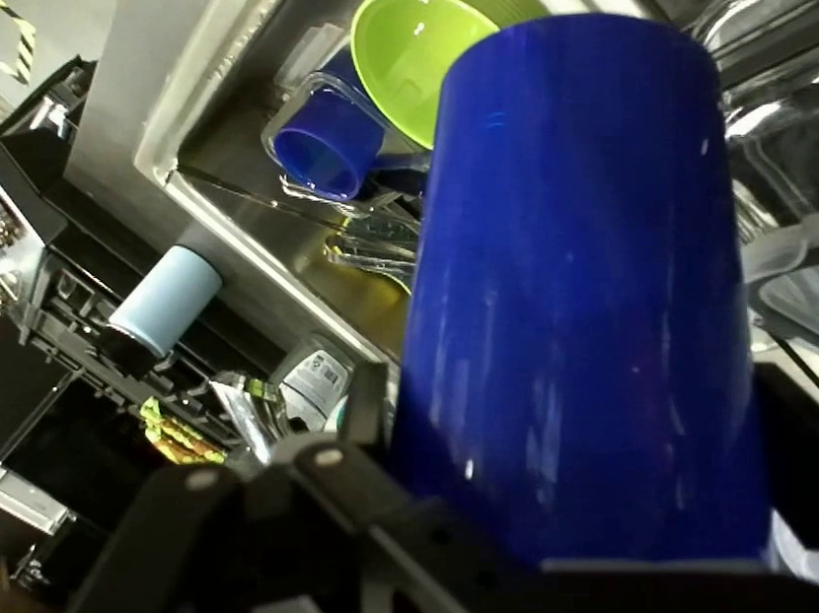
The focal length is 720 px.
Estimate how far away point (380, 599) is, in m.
0.098
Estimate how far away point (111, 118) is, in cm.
65.8
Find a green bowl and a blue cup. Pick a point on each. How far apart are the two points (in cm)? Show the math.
Green bowl: pixel (437, 23), depth ≈ 48.8 cm
Blue cup: pixel (577, 432), depth ≈ 11.7 cm
Difference across the image ≈ 21.8 cm
Depth difference = 48.8 - 11.7 = 37.1 cm
Distance = sqrt(difference across the image^2 + depth difference^2) = sqrt(21.8^2 + 37.1^2) = 43.0 cm
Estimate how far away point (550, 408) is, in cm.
11.9
